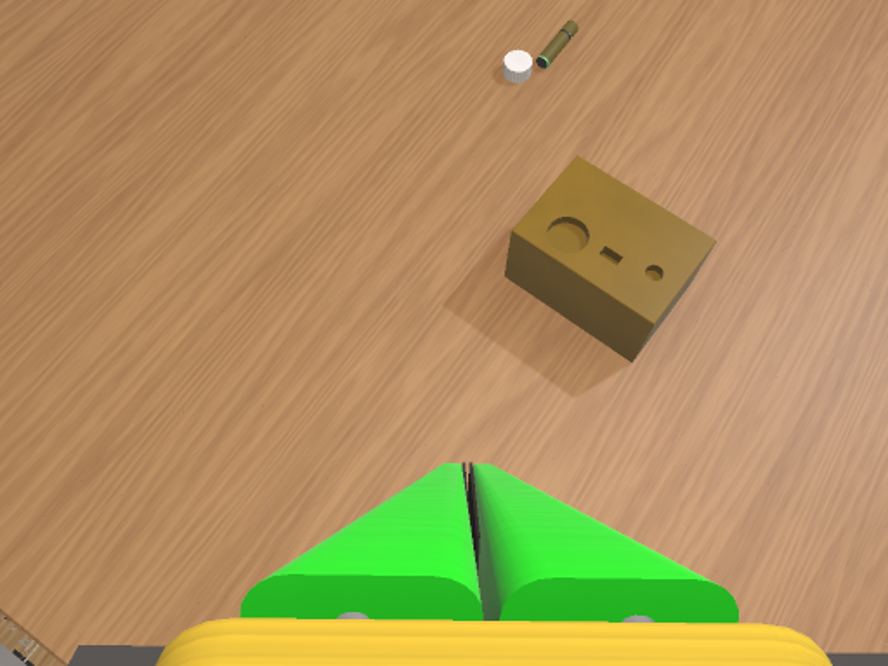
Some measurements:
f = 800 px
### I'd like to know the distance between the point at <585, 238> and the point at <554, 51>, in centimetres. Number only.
18.7

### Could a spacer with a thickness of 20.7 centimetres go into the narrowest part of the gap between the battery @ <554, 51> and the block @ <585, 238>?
no

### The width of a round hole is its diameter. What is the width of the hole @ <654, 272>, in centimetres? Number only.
1.0

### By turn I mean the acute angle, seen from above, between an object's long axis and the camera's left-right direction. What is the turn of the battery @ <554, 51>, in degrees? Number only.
56

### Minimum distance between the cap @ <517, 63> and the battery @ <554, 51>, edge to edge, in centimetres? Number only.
0.5

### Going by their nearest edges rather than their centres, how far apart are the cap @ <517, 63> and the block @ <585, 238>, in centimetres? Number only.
10.9

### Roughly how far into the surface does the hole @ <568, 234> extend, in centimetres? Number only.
0.7

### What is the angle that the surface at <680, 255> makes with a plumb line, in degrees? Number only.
90

